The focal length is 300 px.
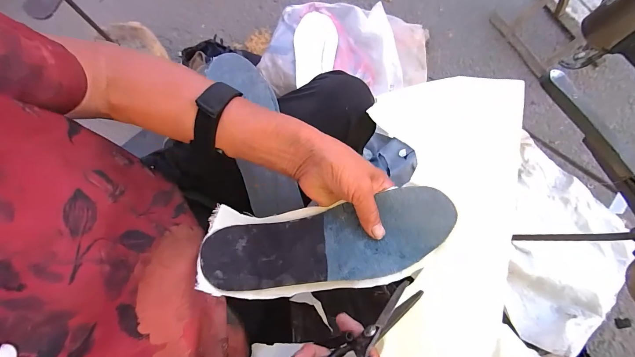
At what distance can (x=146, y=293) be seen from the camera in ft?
0.78

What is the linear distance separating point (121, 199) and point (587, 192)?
1175mm

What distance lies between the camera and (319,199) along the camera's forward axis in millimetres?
313

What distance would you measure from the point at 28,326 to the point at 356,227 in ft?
0.82

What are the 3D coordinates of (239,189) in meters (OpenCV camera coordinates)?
(-0.101, 0.014, 0.391)

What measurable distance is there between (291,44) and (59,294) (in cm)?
80.0

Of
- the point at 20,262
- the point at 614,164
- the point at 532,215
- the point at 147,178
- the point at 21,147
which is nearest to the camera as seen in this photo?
the point at 20,262

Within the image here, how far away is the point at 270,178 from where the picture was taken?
0.39 m

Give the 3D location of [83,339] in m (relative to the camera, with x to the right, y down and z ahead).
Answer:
(-0.133, 0.092, 0.171)

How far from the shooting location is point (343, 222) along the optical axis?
1.046ft

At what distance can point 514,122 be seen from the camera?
412mm

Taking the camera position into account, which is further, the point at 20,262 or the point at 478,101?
the point at 478,101

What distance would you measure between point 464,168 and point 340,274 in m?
0.28

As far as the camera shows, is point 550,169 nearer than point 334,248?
No

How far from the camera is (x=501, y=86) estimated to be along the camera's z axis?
40.6 centimetres

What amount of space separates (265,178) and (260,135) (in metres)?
0.12

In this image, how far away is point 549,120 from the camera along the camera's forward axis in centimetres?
98.9

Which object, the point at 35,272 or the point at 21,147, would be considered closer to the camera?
the point at 35,272

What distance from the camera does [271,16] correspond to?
41.73 inches

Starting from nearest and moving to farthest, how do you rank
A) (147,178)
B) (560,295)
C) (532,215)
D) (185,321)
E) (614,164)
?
(185,321), (147,178), (614,164), (560,295), (532,215)

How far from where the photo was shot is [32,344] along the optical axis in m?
0.15

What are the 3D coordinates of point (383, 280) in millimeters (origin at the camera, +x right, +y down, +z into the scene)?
(66, 102, 300)

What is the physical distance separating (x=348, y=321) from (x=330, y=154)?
6.30 inches
